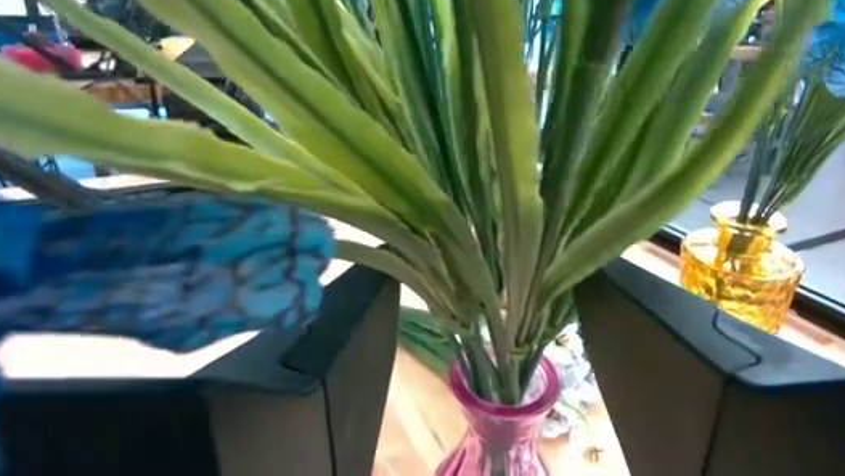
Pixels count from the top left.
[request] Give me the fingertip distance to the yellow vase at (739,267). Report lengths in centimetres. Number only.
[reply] 28.4
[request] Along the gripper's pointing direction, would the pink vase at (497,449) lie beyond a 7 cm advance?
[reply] No
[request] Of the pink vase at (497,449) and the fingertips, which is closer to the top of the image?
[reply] The fingertips
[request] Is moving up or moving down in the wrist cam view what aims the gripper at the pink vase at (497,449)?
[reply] down
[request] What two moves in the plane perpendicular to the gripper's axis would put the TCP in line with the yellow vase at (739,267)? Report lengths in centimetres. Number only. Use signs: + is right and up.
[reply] [17.4, -11.2]
